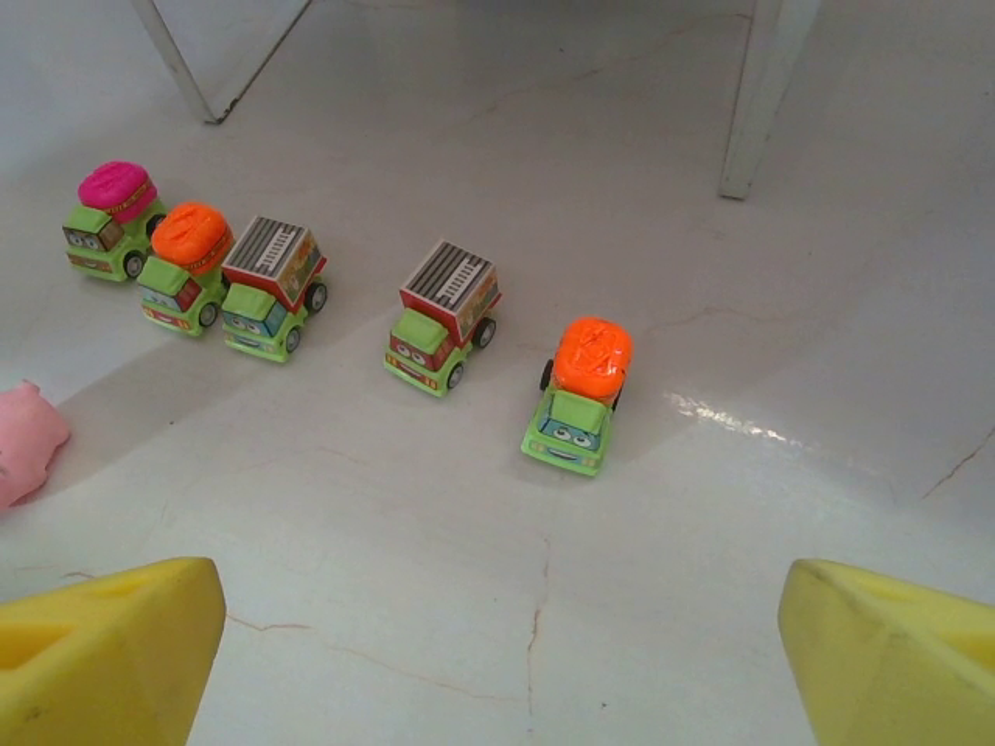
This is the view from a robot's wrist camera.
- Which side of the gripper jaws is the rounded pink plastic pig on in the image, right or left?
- Left.
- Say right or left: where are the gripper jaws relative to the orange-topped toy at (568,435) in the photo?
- Left.
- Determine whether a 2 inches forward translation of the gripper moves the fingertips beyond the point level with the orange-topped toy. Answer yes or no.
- No.
